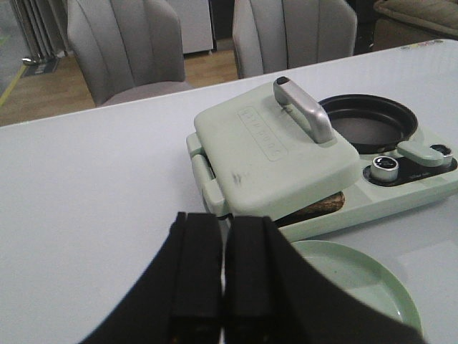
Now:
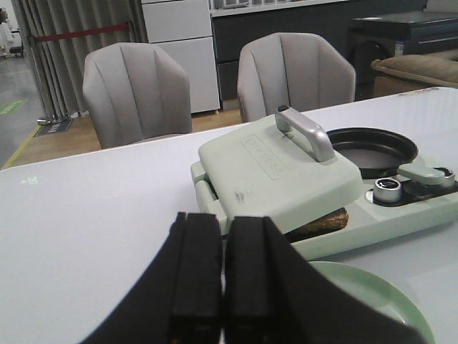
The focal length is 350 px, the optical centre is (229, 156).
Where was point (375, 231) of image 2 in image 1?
[370, 211]
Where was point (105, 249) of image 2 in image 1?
[103, 221]
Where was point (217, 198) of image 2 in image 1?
[214, 176]
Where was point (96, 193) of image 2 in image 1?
[91, 158]
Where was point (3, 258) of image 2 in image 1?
[2, 229]
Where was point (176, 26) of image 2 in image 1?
out of view
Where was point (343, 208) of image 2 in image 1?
[340, 192]
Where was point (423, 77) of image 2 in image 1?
[427, 23]
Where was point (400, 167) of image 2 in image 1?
[399, 145]
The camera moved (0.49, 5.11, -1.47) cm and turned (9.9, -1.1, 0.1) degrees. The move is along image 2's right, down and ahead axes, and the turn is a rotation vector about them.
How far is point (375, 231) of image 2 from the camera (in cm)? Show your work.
In image 1: (370, 211)
Lens distortion: small
With the camera's turn undone = (370, 211) rotated by (-9.9, 1.1, -0.1) degrees = (384, 276)
Parallax in y = 276 − 231 = 45 px
Pixels from centre = 276 − 156 = 120 px
Depth = (focal length × move down − pixels from centre × move ahead) ÷ parallax = (350 × 5.11 − 120 × (-1.47)) ÷ 45 = (1788.5 − (-176.4)) ÷ 45 = 1964.9 ÷ 45 = 43.7 cm
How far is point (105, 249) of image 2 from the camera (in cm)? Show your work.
In image 1: (103, 221)
Lens distortion: small
With the camera's turn undone = (103, 221) rotated by (-9.9, 1.1, -0.1) degrees = (105, 286)
Parallax in y = 286 − 249 = 37 px
Pixels from centre = 286 − 156 = 130 px
Depth = (focal length × move down − pixels from centre × move ahead) ÷ parallax = (350 × 5.11 − 130 × (-1.47)) ÷ 37 = (1788.5 − (-191.1)) ÷ 37 = 1979.6 ÷ 37 = 53.5 cm
